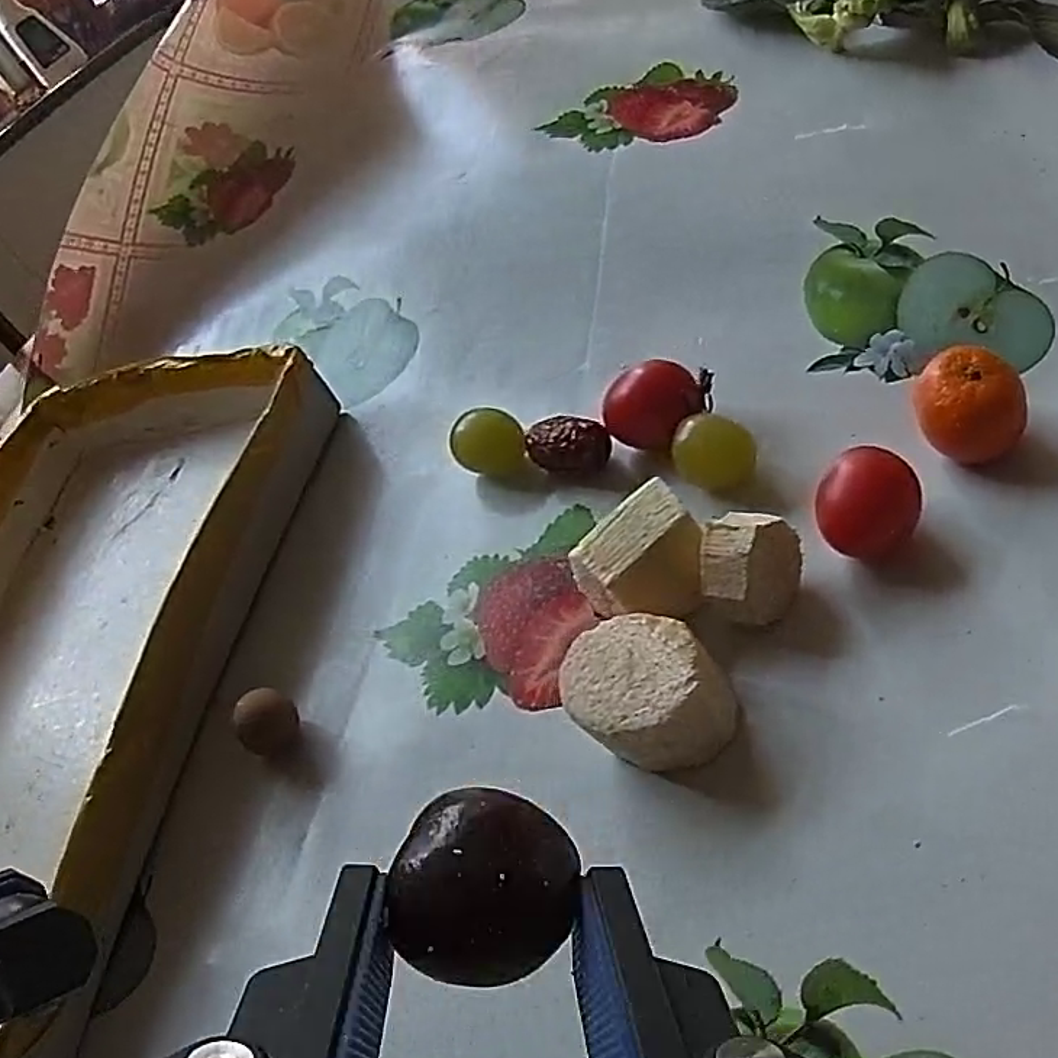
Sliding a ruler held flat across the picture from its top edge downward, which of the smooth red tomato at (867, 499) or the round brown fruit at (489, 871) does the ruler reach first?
the smooth red tomato
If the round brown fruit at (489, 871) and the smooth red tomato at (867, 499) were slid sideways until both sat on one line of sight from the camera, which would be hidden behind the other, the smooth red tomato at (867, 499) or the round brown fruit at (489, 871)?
the smooth red tomato
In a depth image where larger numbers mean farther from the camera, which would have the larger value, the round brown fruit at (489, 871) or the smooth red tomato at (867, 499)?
the smooth red tomato
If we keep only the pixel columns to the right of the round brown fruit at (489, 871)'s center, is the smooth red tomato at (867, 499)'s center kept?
yes
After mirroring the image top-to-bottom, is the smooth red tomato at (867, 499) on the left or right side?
right
